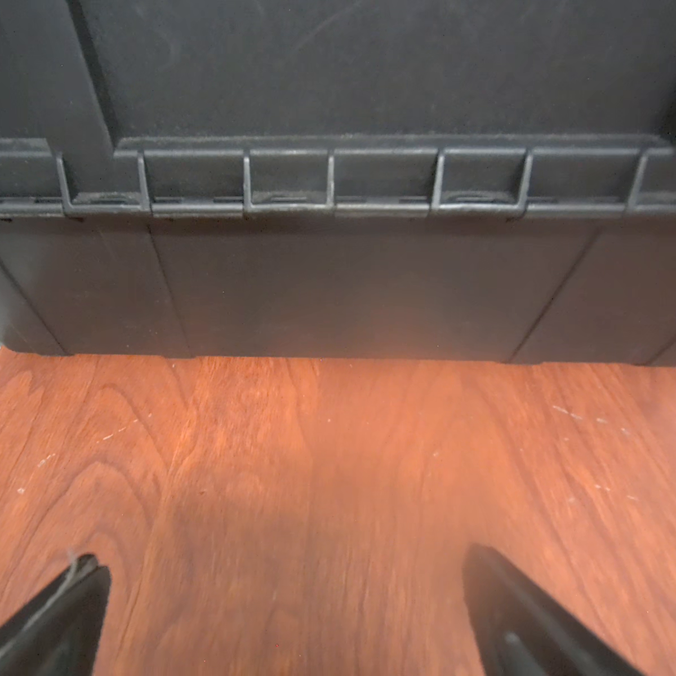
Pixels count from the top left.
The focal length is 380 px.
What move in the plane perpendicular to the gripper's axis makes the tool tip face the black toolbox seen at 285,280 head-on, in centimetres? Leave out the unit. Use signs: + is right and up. -0.3, 3.8
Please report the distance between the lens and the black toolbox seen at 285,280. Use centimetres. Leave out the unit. 15.9
